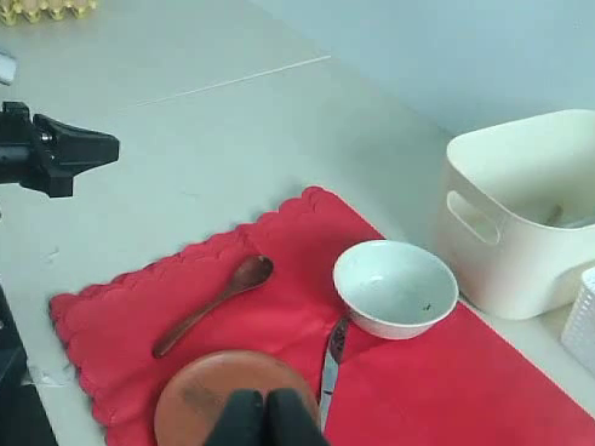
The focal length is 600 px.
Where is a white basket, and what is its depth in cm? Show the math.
Pixel: (579, 163)
Edges: (543, 115), (543, 312)
Apparent size = 312 - 115 = 197 px
Real size ≈ 23.4 cm
Depth = focal length · real size / apparent size = 600 · 23.4 / 197 = 71.3 cm
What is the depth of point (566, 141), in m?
0.737
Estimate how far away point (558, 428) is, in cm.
55.1
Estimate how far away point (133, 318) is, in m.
0.651
